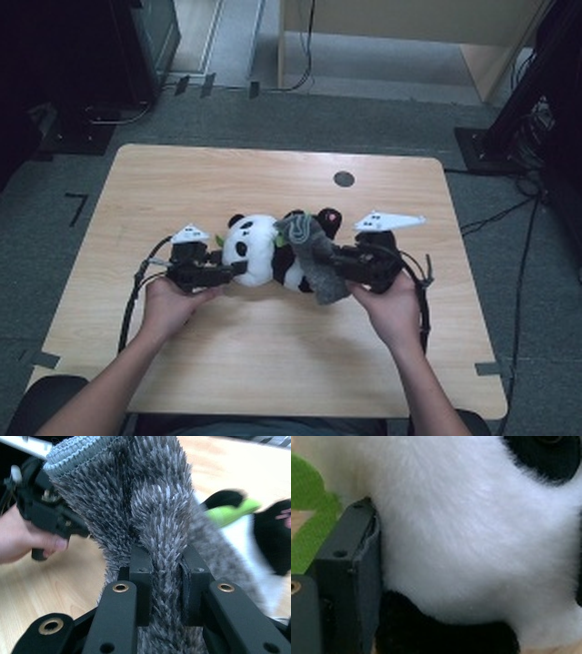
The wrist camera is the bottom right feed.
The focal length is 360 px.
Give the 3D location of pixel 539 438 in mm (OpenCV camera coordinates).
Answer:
(26, -27, 90)

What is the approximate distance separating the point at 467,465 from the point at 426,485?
0.44 inches

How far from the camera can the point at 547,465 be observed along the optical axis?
8.4cm

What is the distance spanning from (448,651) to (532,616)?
0.024 meters

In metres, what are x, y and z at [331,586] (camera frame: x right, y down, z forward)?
(-0.020, 0.008, 0.069)

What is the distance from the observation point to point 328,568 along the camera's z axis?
0.068m

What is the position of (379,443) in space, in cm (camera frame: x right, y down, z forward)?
(-1.4, -2.5, 8.7)

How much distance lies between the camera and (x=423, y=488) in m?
0.087

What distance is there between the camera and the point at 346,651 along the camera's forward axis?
7.5cm

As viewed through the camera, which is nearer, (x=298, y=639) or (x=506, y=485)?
(x=298, y=639)

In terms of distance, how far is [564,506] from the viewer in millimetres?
85

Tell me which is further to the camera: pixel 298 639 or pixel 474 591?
pixel 474 591

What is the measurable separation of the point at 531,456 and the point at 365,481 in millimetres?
42

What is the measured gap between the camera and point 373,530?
0.280 ft

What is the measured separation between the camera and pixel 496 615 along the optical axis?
9.2 centimetres

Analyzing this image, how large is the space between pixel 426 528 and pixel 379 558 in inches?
0.59

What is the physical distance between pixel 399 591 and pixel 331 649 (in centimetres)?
2.3

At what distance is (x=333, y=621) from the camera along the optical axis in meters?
0.072

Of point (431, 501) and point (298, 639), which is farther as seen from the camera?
point (431, 501)

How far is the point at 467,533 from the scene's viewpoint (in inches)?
3.52

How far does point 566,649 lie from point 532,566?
91 millimetres
